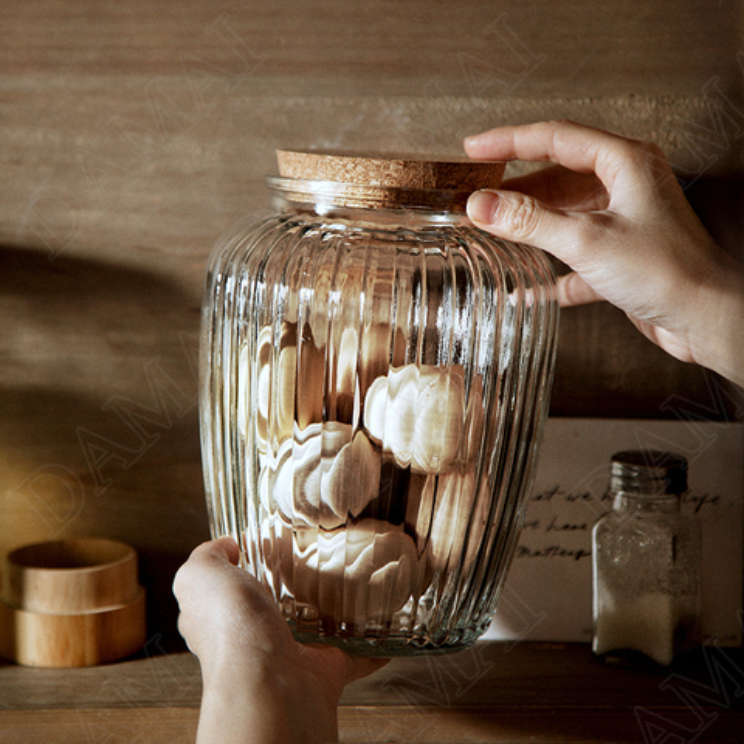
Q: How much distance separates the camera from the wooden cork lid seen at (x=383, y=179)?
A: 531 mm or so.
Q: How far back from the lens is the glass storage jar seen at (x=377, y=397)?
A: Maybe 529 mm.
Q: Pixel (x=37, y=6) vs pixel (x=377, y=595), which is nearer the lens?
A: Pixel (x=377, y=595), I think.
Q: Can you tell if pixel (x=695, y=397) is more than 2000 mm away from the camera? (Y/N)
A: N
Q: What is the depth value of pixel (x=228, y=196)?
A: Depth: 690 mm.
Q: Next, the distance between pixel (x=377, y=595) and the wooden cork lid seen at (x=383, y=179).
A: That's roughly 184 mm.
